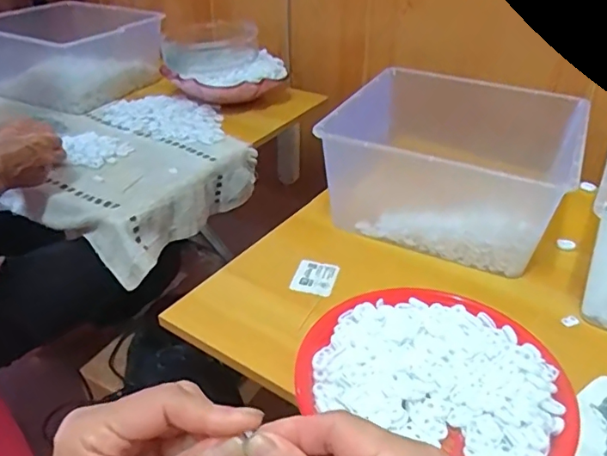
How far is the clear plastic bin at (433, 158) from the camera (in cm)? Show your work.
Endpoints: (312, 132), (581, 176)
Physical size ≈ 36.4 cm
Size in the image = sqrt((581 - 312)^2 + (176 - 132)^2) = 273 px
Focal length ≈ 530 px
Depth = focal length * physical size / size in the image = 530 * 36.4 / 273 = 70.7 cm
